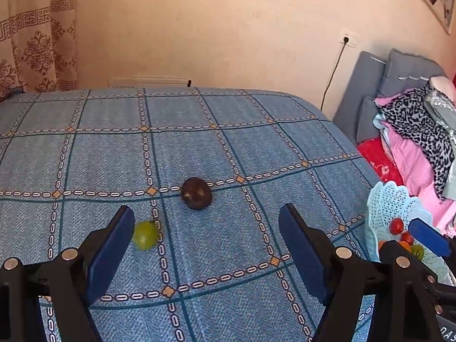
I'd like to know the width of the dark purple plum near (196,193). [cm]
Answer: 3.7cm
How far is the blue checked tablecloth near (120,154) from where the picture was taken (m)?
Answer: 0.317m
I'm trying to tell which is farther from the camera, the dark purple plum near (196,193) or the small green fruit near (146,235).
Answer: the dark purple plum
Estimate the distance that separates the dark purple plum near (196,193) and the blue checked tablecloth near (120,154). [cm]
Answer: 13.1cm
